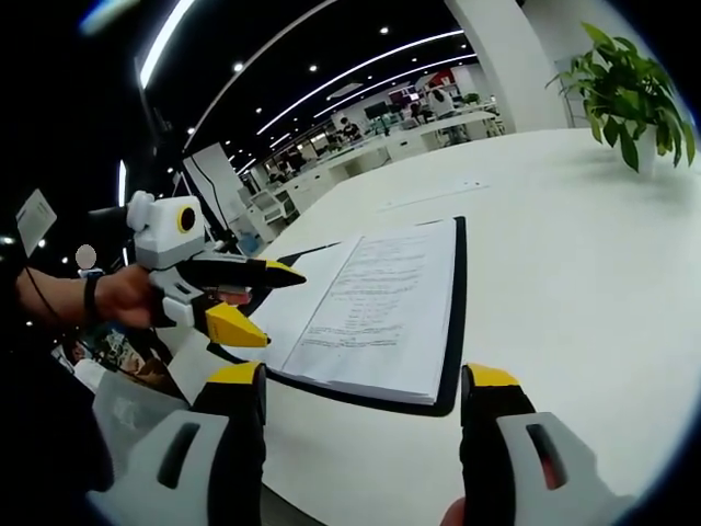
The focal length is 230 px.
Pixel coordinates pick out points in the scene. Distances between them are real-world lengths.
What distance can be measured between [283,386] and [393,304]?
16.9 centimetres

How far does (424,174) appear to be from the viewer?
66.8 centimetres

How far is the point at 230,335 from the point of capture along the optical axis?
14.3cm

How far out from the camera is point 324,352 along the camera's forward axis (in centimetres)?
25.0

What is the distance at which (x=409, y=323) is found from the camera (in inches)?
9.04

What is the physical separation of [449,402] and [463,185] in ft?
1.55

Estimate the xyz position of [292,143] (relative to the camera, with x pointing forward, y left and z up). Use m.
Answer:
(5.187, 1.711, 3.238)

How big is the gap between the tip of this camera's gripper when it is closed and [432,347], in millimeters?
92

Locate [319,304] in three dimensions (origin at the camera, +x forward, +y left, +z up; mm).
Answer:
(339, 60, -53)

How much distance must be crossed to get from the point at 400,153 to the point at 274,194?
76.68 inches

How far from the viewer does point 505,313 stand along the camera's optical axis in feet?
0.63

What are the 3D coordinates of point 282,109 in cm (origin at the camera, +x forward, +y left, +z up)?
(427.2, 181.0, 373.5)

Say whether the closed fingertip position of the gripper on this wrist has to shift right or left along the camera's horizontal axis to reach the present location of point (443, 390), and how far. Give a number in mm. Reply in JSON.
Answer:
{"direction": "right", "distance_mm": 65}

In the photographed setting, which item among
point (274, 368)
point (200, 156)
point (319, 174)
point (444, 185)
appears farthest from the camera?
point (200, 156)

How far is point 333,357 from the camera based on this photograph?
237 millimetres

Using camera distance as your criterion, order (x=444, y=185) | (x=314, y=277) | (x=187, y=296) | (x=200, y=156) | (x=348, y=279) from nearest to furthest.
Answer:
(x=187, y=296) → (x=348, y=279) → (x=314, y=277) → (x=444, y=185) → (x=200, y=156)

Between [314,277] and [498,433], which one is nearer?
[498,433]

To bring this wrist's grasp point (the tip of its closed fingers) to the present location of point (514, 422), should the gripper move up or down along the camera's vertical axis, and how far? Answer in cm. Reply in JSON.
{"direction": "up", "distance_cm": 1.8}

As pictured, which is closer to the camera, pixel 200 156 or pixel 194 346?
pixel 194 346

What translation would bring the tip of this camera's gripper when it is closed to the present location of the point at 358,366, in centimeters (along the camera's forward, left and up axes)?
(8.6, 0.5, -3.4)

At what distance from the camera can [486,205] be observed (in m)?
0.36

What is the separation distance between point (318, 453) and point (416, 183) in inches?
25.96

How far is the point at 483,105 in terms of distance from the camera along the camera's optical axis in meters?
3.47

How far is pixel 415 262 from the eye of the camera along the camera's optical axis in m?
0.32

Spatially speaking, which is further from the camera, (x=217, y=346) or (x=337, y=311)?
(x=217, y=346)

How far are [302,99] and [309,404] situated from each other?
18.960 ft

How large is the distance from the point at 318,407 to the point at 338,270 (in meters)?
0.24
